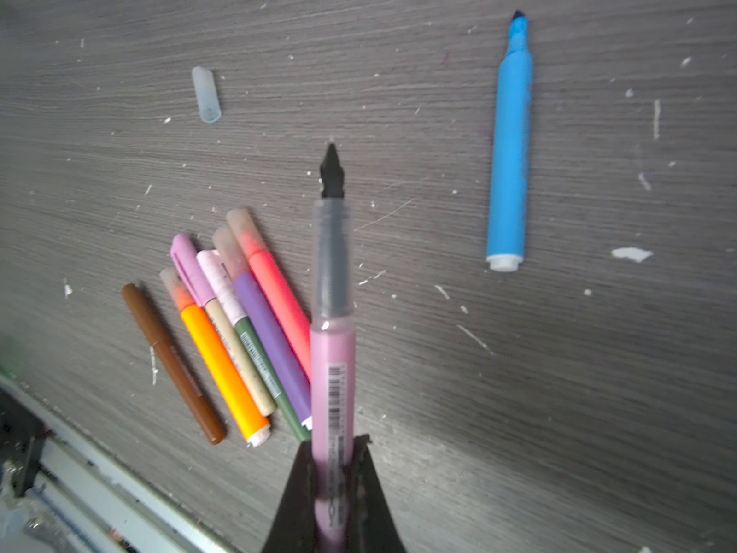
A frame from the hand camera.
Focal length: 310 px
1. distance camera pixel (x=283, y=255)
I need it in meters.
0.198m
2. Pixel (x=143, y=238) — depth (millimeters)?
239mm
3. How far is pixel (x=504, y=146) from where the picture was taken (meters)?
0.157m
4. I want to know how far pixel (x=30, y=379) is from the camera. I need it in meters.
0.266m
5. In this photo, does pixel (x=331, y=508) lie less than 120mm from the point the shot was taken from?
yes
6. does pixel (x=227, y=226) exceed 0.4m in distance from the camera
no
